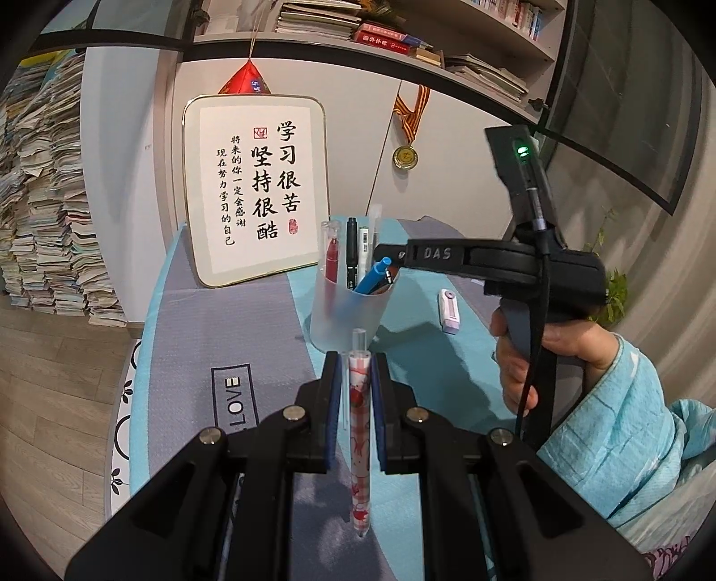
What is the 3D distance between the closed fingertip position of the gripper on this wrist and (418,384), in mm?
166

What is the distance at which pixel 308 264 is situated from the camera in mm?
377

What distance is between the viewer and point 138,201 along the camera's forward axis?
0.461 m

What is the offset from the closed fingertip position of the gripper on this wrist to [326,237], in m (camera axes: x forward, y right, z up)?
(0.061, -0.023, 0.074)

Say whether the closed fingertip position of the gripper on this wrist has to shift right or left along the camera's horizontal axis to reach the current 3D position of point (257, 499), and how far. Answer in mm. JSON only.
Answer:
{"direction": "left", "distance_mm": 23}

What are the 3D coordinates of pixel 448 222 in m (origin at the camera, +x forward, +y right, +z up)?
(0.809, 0.278, 0.216)

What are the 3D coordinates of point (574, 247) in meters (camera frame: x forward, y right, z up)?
(0.673, 0.690, 0.141)

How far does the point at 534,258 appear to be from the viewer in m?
0.115

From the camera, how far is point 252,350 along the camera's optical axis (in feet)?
0.846

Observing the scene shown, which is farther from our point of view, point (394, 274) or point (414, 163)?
point (414, 163)

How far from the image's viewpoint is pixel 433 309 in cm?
36.9

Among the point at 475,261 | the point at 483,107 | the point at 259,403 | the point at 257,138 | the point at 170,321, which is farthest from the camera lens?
the point at 483,107

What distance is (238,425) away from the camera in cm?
19.5

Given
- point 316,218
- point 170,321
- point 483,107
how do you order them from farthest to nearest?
1. point 483,107
2. point 316,218
3. point 170,321

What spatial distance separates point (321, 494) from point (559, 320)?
0.204 m

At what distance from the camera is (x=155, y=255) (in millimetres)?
568

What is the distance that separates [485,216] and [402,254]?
2.514ft

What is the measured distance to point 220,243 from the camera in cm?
29.5

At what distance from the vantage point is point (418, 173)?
67.6 cm

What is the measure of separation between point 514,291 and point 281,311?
247mm

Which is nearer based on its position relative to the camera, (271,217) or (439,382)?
(439,382)

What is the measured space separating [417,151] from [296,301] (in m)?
0.535

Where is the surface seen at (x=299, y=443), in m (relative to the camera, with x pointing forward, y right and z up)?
(0.071, -0.018, -0.045)

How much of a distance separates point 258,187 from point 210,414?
0.259 meters

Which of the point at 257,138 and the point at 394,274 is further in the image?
the point at 257,138

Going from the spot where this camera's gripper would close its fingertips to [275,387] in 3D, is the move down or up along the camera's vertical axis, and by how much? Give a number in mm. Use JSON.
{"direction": "down", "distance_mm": 53}

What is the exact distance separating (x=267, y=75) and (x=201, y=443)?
2.083ft
